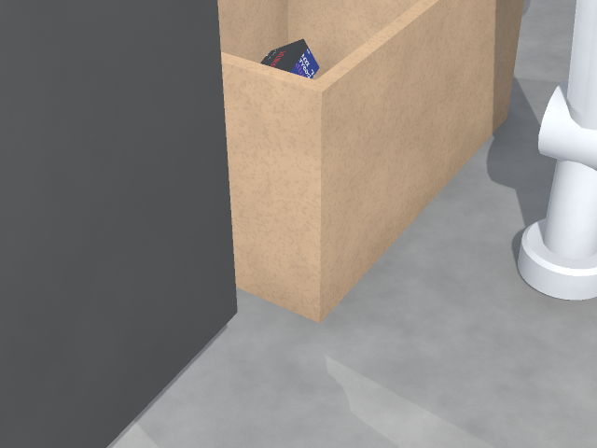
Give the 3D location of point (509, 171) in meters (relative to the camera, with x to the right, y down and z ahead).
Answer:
(0.219, -0.055, 0.964)

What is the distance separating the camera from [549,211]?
0.790m

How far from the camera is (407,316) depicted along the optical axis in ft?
2.589

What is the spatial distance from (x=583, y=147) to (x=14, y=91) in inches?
19.30

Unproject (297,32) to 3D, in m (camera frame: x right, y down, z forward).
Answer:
(-0.002, -0.234, 1.137)

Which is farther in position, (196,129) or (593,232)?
(593,232)

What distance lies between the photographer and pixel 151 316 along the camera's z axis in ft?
1.636

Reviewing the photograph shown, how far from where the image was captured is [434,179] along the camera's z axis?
0.910 meters

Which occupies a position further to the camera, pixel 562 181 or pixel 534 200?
pixel 534 200

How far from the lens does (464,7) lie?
2.719 ft

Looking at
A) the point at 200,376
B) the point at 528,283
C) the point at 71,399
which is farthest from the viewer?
the point at 528,283

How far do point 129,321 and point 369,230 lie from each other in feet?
1.196

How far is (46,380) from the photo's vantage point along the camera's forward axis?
436 millimetres

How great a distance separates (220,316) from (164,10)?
21.0cm

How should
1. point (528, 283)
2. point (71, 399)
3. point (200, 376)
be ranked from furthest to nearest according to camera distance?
point (528, 283) > point (200, 376) > point (71, 399)

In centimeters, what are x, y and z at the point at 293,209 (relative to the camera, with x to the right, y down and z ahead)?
(-0.4, -1.1, 72.9)

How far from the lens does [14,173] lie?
0.375 metres

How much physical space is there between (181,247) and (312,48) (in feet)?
2.224

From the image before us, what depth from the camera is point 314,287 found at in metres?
0.763

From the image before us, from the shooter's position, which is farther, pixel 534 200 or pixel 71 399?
pixel 534 200

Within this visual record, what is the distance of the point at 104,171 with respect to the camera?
425 mm

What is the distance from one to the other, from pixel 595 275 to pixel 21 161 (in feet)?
1.805

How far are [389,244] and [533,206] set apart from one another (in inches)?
6.26
